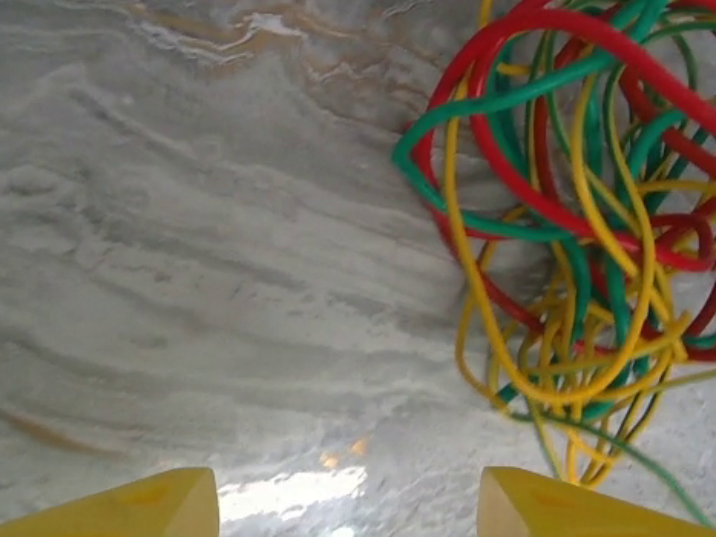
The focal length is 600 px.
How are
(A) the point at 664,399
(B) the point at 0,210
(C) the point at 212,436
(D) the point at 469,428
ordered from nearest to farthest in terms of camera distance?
(B) the point at 0,210, (C) the point at 212,436, (D) the point at 469,428, (A) the point at 664,399

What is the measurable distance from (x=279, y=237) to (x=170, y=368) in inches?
1.31

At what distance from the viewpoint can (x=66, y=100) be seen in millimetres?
101

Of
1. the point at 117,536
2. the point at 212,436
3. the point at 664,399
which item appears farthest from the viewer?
the point at 664,399

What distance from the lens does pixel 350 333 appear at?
13.1 centimetres

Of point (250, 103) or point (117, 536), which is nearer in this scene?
point (117, 536)

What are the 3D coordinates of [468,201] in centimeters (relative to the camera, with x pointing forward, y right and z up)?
(14.2, 2.6, 1.6)

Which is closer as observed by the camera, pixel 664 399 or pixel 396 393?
pixel 396 393

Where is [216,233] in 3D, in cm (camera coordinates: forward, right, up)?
(11.5, -2.7, 0.7)

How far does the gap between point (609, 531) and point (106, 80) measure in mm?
103

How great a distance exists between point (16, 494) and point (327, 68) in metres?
0.099

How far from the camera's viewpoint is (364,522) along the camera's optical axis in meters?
0.137

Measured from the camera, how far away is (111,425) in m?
0.109

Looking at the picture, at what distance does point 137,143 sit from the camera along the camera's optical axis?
0.107 metres

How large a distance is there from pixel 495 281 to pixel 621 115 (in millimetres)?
55

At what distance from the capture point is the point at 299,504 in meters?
0.129

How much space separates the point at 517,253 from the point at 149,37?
0.096 metres

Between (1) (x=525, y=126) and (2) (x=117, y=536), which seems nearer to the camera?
(2) (x=117, y=536)

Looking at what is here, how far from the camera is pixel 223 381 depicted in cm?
11.9

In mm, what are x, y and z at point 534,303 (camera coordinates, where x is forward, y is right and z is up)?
(152, 44, -9)

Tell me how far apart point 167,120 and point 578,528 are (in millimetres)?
92

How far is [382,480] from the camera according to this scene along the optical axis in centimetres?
13.8

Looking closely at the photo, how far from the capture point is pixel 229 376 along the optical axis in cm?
11.9
